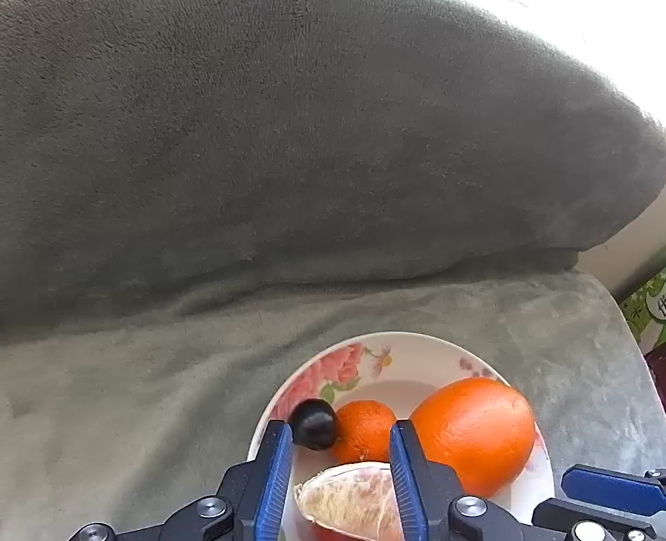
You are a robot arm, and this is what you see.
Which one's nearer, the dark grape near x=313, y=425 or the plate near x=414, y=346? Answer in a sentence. Weighing the dark grape near x=313, y=425 against the plate near x=414, y=346 for camera distance, the nearer is the dark grape.
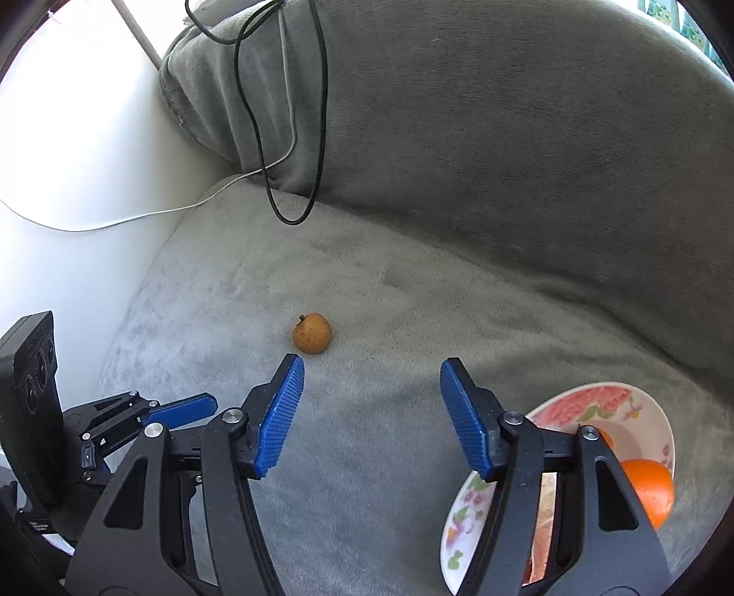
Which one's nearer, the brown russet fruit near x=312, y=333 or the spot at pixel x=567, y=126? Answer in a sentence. Weighing the brown russet fruit near x=312, y=333 against the spot at pixel x=567, y=126 for camera distance, the nearer is the spot at pixel x=567, y=126.
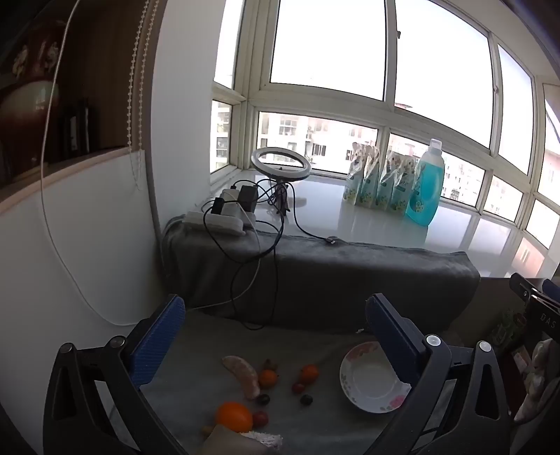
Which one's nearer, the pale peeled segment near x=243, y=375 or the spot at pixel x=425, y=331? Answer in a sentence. Weighing the pale peeled segment near x=243, y=375 against the spot at pixel x=425, y=331 for camera distance, the nearer is the pale peeled segment near x=243, y=375.
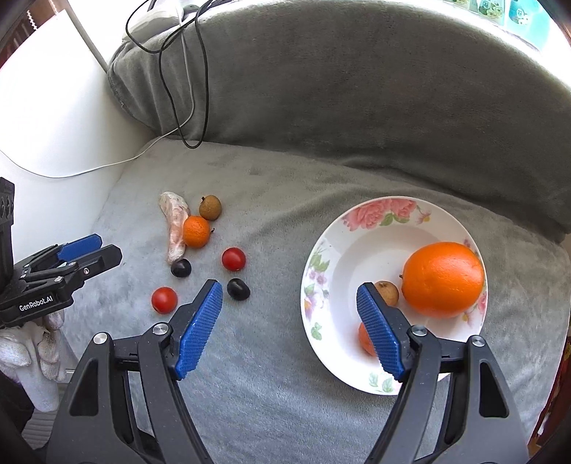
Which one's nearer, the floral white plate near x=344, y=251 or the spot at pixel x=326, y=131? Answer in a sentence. Weighing the floral white plate near x=344, y=251 against the spot at pixel x=326, y=131 for camera distance, the nearer is the floral white plate near x=344, y=251.
